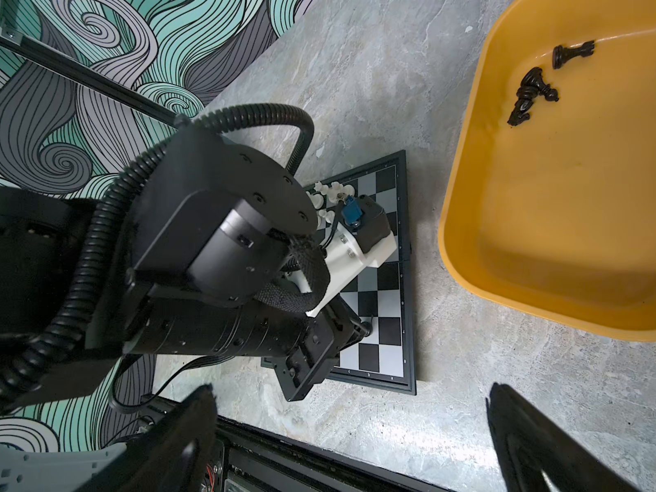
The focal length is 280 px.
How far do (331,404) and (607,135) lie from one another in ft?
1.262

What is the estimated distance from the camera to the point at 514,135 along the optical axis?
0.257 metres

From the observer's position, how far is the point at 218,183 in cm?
11.2

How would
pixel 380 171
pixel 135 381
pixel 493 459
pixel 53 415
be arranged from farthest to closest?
pixel 135 381 > pixel 53 415 > pixel 380 171 > pixel 493 459

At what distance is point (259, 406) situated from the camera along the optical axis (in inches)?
17.49

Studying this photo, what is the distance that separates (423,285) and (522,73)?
225 millimetres

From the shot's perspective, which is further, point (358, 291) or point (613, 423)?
point (358, 291)

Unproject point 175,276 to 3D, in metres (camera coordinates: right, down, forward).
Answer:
(-0.070, 0.013, 0.135)

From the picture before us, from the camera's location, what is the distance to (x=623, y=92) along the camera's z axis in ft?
0.672

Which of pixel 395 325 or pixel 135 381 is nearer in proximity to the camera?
pixel 395 325

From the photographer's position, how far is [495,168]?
0.263 m

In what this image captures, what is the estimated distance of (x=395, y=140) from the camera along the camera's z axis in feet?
1.165

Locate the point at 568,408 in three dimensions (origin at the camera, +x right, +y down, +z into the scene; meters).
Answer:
(0.189, 0.119, 0.202)

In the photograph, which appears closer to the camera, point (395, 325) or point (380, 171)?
point (395, 325)

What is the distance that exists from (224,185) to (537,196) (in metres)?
0.262

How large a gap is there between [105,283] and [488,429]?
0.970 ft

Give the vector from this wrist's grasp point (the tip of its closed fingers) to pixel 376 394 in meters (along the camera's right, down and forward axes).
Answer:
(0.049, 0.109, 0.219)

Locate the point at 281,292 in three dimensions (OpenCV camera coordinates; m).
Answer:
(-0.029, 0.029, 0.188)

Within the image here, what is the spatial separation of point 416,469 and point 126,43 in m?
0.940

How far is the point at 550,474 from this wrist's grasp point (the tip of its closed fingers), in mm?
56

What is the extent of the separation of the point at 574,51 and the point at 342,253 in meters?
0.270

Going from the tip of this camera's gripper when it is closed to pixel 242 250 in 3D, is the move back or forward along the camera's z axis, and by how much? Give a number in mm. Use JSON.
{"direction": "forward", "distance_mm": 34}

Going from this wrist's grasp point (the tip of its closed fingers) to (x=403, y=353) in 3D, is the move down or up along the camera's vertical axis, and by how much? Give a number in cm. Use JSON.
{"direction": "down", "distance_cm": 5.4}

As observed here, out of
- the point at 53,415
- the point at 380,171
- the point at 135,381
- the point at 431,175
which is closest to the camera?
the point at 431,175

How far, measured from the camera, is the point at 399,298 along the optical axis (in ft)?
0.954

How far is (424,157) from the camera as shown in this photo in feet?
1.060

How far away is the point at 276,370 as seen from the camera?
0.740 ft
